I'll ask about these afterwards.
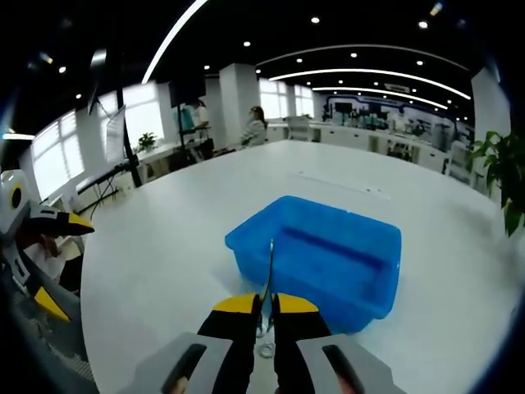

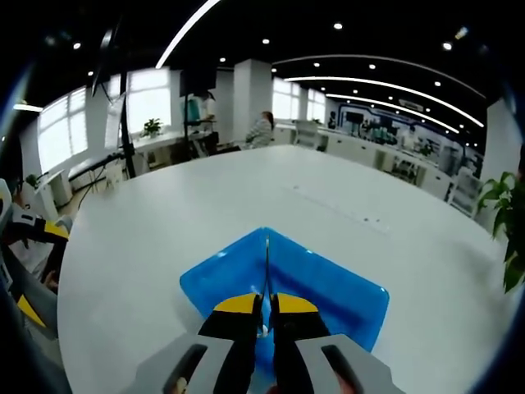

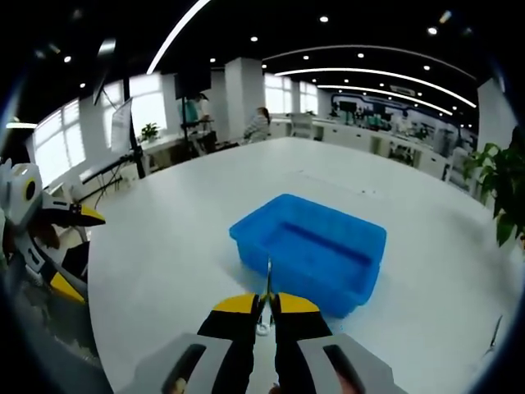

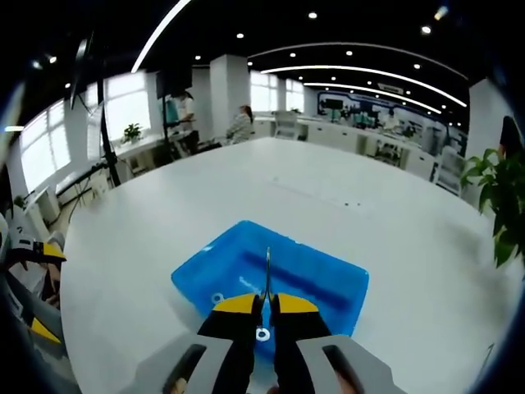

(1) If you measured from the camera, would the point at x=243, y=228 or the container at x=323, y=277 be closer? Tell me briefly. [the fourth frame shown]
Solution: The closer one is the container at x=323, y=277.
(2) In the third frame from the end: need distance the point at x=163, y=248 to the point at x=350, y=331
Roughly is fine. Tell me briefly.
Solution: It's about 28 cm.
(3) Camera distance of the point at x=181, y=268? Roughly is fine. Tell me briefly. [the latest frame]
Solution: Estimated at 16 cm.
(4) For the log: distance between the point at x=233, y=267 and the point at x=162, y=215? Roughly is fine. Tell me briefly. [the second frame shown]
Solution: Best guess: 22 cm.
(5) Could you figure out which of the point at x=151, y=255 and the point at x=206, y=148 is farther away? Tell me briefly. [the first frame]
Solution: I think the point at x=206, y=148.
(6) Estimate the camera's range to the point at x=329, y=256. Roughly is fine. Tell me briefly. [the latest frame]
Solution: Its depth is about 17 cm.
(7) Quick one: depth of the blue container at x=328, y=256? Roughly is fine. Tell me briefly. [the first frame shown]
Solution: Close to 21 cm.
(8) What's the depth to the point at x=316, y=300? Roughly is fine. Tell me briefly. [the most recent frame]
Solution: Looks like 18 cm.
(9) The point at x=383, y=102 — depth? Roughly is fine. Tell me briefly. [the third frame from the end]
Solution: Estimated at 376 cm.
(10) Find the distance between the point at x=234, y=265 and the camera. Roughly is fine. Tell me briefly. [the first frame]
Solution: Approximately 21 cm.
